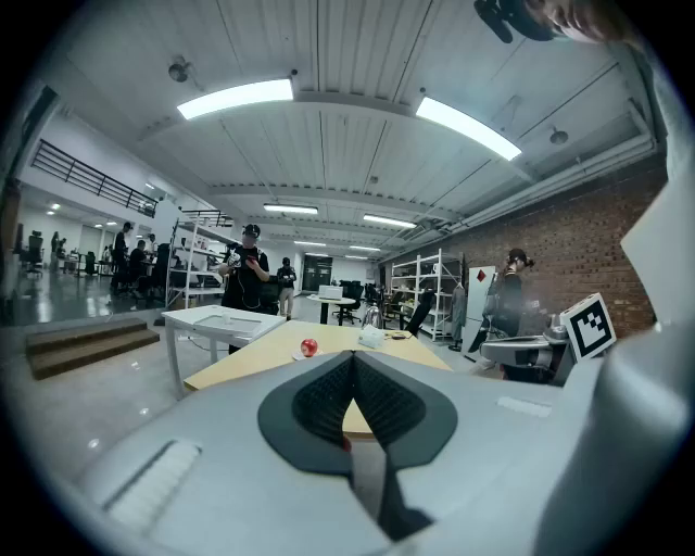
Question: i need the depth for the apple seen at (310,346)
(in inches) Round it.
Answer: About 27 inches.

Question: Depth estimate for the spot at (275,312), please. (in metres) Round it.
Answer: About 2.81 metres.

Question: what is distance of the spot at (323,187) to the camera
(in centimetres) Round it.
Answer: About 290 centimetres.

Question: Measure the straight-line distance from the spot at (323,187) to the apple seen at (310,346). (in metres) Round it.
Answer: About 2.97 metres.

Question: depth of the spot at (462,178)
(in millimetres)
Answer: About 2102 millimetres.

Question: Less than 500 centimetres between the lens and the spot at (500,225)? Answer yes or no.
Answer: Yes.

